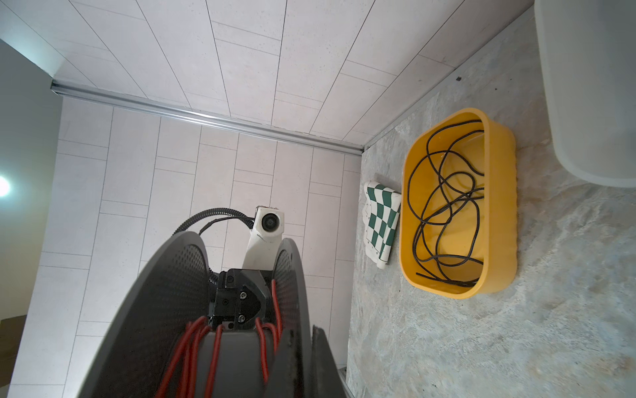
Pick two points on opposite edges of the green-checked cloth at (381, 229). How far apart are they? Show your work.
Physical size ≈ 19.6 cm
Edges: (381, 268), (382, 184)
Apparent size = sqrt((382 - 381)^2 + (268 - 184)^2) = 84 px
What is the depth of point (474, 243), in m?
0.334
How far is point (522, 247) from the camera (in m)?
0.277
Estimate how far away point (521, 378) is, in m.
0.263
